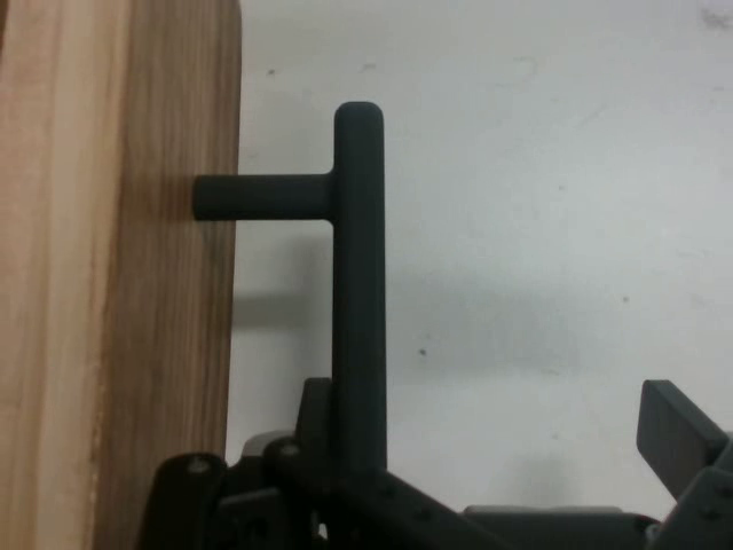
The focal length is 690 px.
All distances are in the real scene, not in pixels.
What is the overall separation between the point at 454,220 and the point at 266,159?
0.08m

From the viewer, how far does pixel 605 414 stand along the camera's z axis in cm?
24.7

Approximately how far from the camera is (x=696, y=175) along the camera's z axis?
26.5 centimetres

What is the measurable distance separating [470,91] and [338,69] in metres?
0.06

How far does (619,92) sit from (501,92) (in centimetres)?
4.6

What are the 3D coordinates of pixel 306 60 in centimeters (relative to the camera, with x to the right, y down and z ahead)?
(-2.5, -8.9, 28.8)

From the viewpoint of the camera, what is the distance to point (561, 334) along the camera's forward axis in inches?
10.01

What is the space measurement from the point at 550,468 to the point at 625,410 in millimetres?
34

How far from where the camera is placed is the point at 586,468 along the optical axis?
0.24 m

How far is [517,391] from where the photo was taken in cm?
25.1

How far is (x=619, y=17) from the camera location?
282 millimetres

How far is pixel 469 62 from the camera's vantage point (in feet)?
0.93

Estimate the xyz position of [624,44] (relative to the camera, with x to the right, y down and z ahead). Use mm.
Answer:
(103, -92, 280)

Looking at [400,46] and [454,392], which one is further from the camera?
[400,46]

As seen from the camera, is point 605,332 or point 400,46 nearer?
point 605,332

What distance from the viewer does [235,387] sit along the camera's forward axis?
25.8cm
